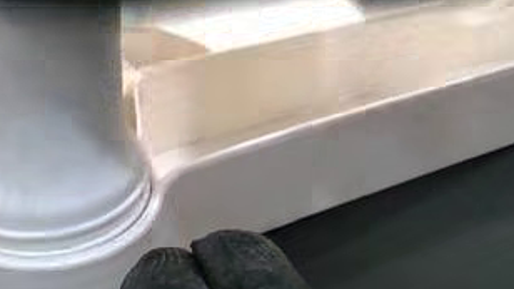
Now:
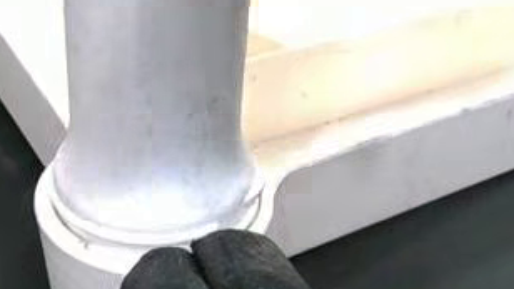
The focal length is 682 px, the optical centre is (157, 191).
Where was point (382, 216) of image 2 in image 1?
[310, 215]
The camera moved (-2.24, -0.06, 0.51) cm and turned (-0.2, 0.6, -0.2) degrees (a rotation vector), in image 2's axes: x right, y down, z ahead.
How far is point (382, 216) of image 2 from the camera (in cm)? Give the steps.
In image 1: (310, 215)
Lens distortion: small
Corrected for the turn = (310, 215) rotated by (0.2, -0.6, 0.2) degrees = (302, 213)
Parallax in x = 302 - 382 = -80 px
Pixels from centre = 302 - 157 = 145 px
Depth = (focal length · move right - pixels from centre · move ahead) / parallax = (682 · (-2.24) - 145 · 0.51) / (-80) = (-1527.68 - 73.95) / (-80) = -1601.63 / (-80) = 20.0 cm
